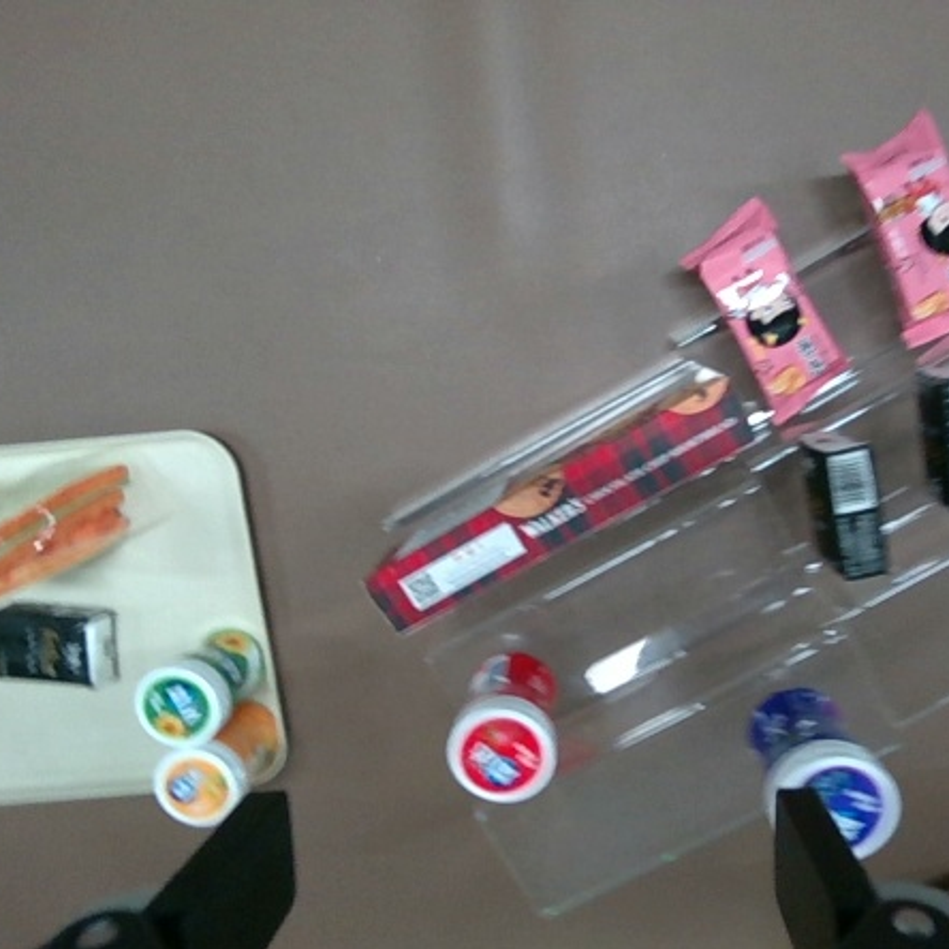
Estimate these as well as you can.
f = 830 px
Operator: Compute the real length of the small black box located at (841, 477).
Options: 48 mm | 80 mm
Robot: 80 mm
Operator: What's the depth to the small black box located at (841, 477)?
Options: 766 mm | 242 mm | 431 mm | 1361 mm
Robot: 431 mm
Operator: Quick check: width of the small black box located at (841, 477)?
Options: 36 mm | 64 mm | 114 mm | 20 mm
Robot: 36 mm
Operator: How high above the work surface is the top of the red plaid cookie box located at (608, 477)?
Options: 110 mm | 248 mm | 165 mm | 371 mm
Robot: 110 mm
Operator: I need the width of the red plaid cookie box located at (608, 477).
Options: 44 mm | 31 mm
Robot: 44 mm
